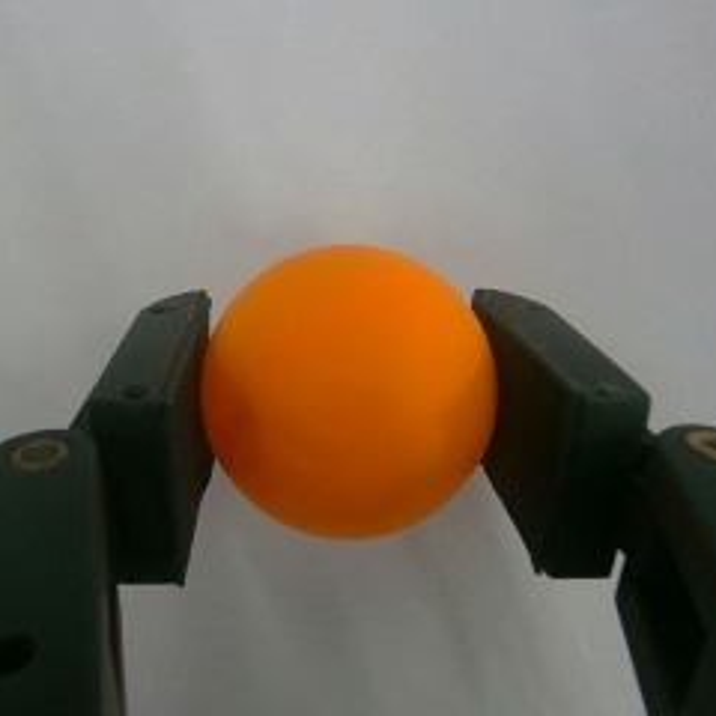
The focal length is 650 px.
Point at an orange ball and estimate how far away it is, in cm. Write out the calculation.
Location: (350, 380)
Endpoints: (347, 246), (347, 535)
Size in the image = 535 - 246 = 289 px
True size ~ 4.1 cm
Distance = focal length * true size / size in the image = 650 * 4.1 / 289 = 9.2 cm
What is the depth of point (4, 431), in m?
0.132
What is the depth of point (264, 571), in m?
0.129
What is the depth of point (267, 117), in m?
0.129
